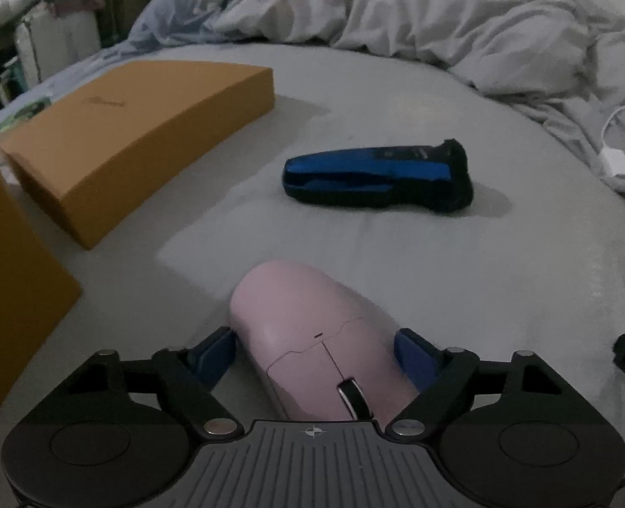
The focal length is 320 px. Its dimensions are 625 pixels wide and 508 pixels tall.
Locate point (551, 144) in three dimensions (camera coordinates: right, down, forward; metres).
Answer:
(0.340, -0.157, 0.340)

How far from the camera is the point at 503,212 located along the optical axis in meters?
0.24

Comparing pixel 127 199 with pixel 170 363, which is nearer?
pixel 170 363

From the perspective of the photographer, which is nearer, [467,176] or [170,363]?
[170,363]

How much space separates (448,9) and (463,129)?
0.34 metres

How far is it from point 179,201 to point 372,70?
39.2 cm

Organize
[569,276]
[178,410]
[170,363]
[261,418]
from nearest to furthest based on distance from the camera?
1. [178,410]
2. [170,363]
3. [261,418]
4. [569,276]

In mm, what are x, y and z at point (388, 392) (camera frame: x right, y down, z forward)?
(29, 52, 109)

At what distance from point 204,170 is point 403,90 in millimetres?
306

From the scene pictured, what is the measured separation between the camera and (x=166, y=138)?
0.755 feet

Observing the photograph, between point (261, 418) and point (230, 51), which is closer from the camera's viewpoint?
point (261, 418)

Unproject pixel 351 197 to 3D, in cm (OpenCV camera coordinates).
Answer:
(2.8, -4.1, 22.8)

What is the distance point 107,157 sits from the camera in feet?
0.63

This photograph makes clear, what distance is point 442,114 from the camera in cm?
35.3

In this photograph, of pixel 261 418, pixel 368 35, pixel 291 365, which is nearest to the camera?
pixel 291 365

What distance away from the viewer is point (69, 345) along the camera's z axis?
0.508ft

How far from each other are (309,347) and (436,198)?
6.53 inches

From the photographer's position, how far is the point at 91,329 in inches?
6.45

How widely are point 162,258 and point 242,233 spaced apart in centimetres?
5.9

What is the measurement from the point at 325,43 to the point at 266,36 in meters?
0.12

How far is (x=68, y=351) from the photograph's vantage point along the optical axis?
0.499 ft

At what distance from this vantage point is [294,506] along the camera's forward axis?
37 mm

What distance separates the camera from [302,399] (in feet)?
0.34
